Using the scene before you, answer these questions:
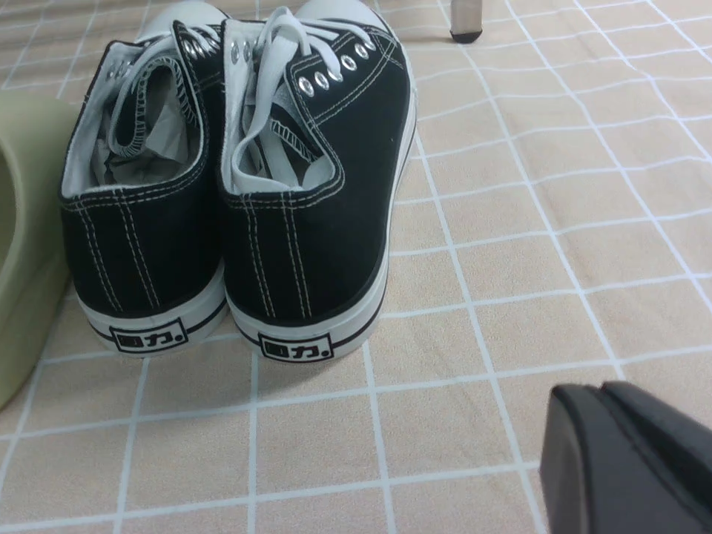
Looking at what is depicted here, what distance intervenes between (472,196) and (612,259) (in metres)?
0.077

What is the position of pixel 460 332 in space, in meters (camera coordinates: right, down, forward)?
(0.044, 0.028, 0.289)

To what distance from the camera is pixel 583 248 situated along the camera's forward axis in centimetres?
32.0

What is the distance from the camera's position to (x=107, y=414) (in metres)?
0.272

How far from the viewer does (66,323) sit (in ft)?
1.025

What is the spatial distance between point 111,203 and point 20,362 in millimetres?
94

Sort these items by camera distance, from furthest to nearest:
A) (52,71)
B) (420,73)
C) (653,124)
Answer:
(52,71) → (420,73) → (653,124)

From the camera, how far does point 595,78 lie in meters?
0.427

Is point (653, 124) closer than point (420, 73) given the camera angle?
Yes

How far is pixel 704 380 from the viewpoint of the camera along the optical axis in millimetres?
262

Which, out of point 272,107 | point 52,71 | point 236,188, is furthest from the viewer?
point 52,71

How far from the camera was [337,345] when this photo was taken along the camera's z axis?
279 millimetres

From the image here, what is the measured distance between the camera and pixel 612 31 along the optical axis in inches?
18.48

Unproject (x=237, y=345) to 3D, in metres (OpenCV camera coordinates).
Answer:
(-0.052, 0.035, 0.294)

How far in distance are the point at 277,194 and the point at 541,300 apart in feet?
0.435

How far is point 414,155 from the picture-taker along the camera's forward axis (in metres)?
0.387

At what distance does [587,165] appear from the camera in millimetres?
365

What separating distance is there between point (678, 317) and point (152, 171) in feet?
0.769

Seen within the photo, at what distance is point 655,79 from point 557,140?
0.089 metres

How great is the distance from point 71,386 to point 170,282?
0.221 feet

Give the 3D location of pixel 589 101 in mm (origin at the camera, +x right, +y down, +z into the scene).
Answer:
(138, -98, 409)

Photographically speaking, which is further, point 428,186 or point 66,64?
point 66,64

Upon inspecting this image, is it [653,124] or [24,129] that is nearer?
[24,129]
